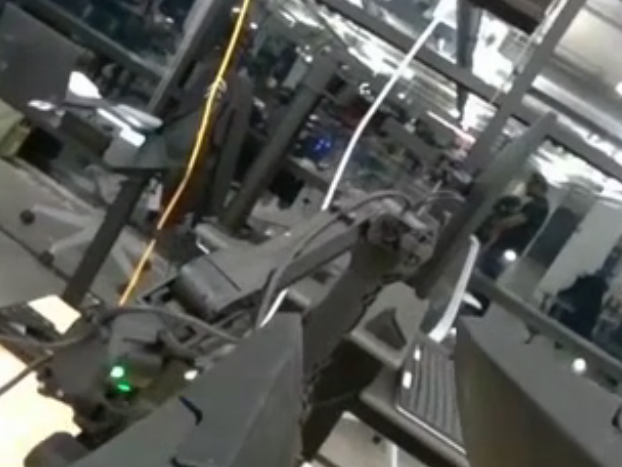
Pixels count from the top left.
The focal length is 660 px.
Estimate the camera's range to the spot at pixel (402, 306). Answer in feet. Reply in plain English.
=> About 4.5 ft.
Of the two, the spot at pixel (387, 388) and the spot at pixel (152, 80), which one is farther back? Reply in plain English.
=> The farther one is the spot at pixel (152, 80).
Where along the depth axis is the spot at pixel (7, 228), counting from the camera? Answer in feet. Reply in plain English.
=> The spot at pixel (7, 228) sits about 10.0 ft away.
